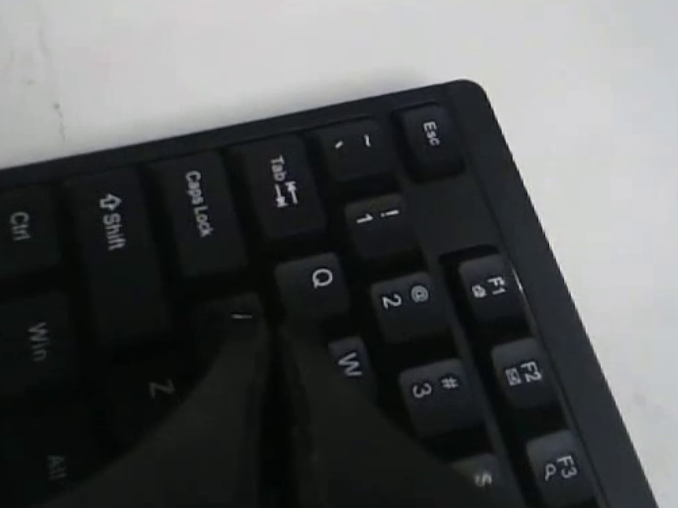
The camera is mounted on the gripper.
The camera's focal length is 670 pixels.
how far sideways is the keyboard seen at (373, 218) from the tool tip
right by 2.3 centimeters
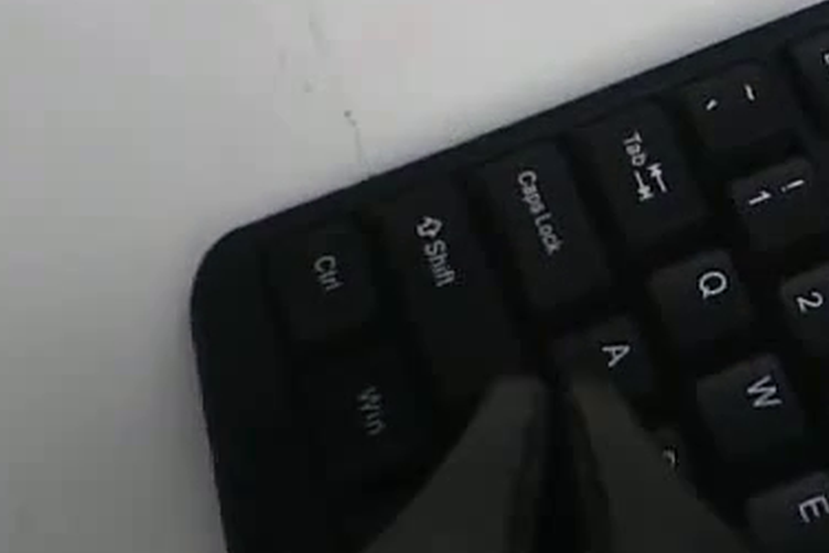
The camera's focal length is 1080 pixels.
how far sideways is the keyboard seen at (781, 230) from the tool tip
right by 3.9 centimeters
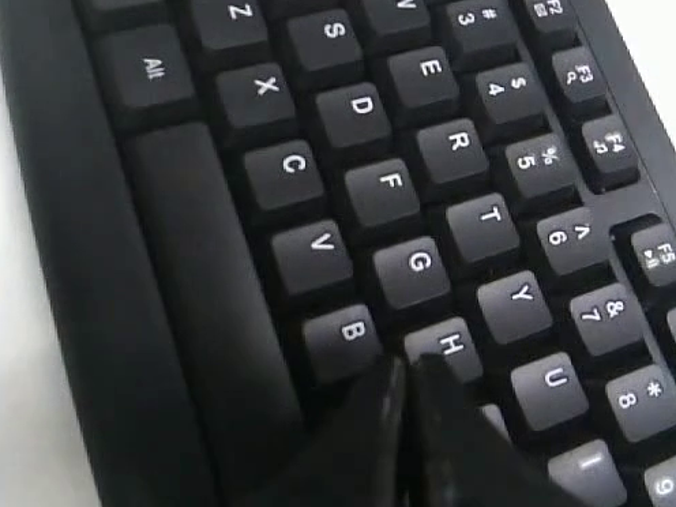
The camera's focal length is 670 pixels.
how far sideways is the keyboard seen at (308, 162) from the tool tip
left by 2.0 centimeters
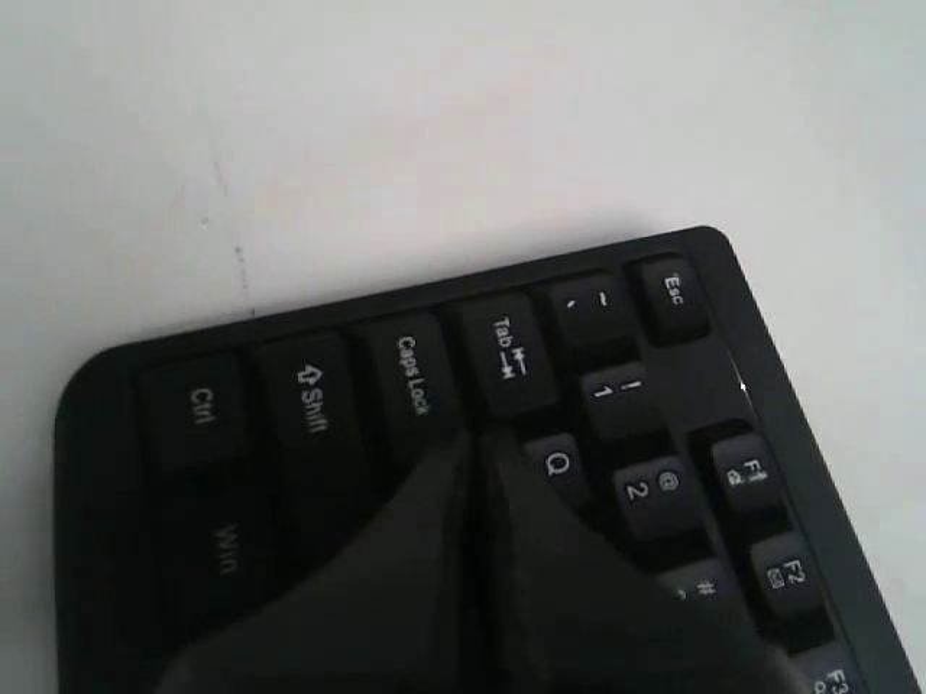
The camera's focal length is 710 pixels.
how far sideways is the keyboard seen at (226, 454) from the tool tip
left by 4.2 centimeters
